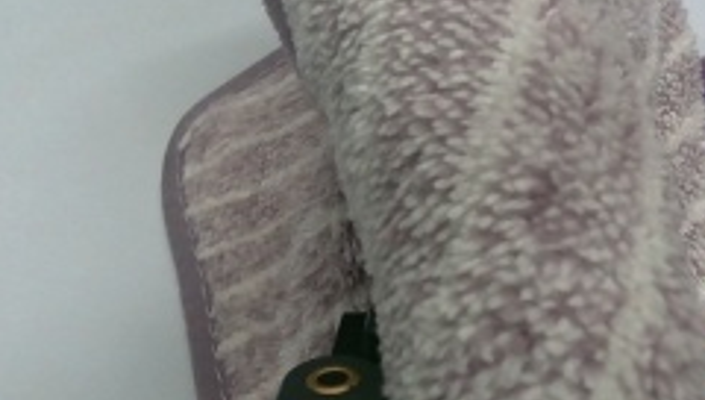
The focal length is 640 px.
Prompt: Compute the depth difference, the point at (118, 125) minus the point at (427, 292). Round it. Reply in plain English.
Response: How much farther the point at (118, 125) is than the point at (427, 292) from the camera: 12 cm.

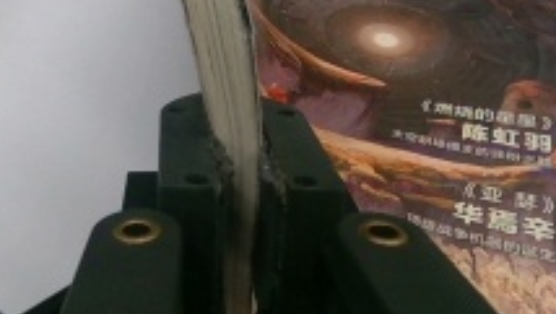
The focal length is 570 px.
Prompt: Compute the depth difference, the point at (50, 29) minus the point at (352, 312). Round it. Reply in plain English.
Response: How much farther the point at (50, 29) is than the point at (352, 312) from the camera: 15 cm.

